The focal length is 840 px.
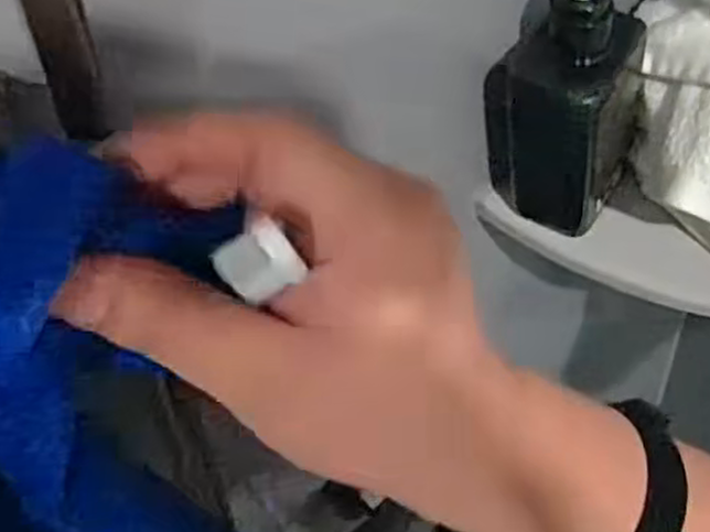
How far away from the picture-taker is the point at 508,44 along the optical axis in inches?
15.86

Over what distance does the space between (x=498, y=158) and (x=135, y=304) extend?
10.43 inches

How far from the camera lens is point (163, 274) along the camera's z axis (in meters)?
0.220

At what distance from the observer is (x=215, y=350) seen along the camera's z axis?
228 mm

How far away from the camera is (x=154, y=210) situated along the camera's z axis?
0.242 metres

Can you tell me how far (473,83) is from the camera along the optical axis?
40.9 centimetres

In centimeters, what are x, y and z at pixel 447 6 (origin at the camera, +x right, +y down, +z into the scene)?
(4.2, -12.0, 38.5)

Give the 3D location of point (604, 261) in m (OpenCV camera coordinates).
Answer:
(0.135, -0.002, 0.444)

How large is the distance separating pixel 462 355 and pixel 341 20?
19.8 cm

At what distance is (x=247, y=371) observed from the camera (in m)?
0.230

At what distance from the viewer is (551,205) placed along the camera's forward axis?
0.440 metres

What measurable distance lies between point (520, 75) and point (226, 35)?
0.133 metres

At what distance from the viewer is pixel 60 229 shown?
0.235 meters

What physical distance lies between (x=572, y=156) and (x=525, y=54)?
2.24 inches

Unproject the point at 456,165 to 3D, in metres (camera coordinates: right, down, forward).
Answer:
(0.051, -0.050, 0.419)

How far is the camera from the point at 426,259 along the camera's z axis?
0.219 m

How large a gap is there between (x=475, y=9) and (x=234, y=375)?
9.15 inches

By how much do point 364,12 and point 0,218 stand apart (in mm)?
200
